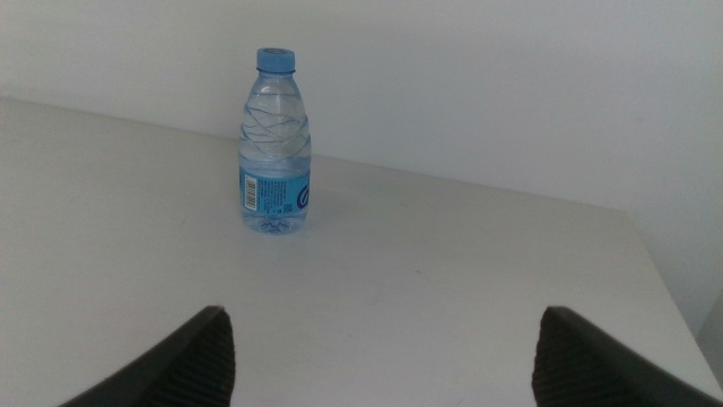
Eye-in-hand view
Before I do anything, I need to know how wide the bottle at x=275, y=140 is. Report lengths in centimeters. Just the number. 6.1
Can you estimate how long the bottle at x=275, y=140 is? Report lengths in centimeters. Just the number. 16.5
